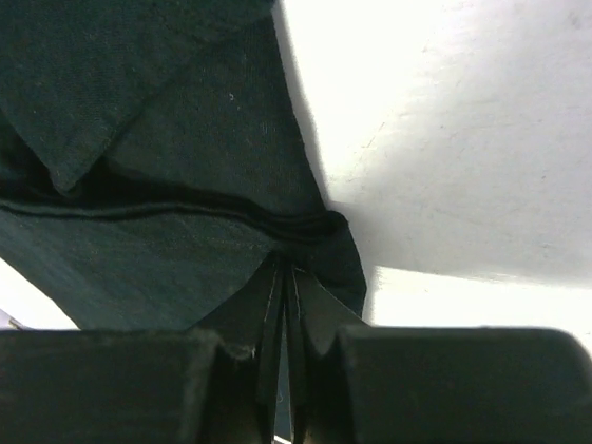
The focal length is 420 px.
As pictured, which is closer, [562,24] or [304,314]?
[562,24]

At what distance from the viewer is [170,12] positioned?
8.9 centimetres

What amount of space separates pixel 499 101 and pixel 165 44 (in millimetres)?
74

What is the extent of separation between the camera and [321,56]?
89mm

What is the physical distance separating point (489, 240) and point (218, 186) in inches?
3.14

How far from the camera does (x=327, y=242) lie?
0.128 meters

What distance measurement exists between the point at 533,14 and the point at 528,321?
3.64 inches

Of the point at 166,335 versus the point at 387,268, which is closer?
the point at 166,335

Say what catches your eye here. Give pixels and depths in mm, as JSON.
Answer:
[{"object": "black cloth", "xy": [169, 137], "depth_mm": 125}]

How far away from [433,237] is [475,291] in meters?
0.025

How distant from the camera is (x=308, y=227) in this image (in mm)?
128

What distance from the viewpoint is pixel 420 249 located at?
123mm

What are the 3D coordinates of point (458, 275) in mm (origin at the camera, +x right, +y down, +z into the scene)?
(48, 16, 124)

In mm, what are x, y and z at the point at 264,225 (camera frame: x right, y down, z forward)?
(-10, 1, 132)

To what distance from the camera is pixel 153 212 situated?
0.151m

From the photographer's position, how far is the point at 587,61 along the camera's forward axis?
6.8 centimetres

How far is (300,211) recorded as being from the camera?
0.127 m

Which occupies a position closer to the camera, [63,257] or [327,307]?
[327,307]
